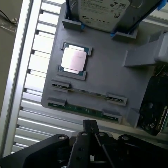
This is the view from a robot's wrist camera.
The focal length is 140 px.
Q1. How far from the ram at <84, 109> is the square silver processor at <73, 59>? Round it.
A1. approximately 10 cm

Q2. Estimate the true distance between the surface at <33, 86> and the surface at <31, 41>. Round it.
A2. approximately 9 cm

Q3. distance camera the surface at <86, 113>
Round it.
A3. approximately 26 cm

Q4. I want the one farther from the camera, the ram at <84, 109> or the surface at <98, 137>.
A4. the ram at <84, 109>

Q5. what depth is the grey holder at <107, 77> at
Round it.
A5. approximately 28 cm

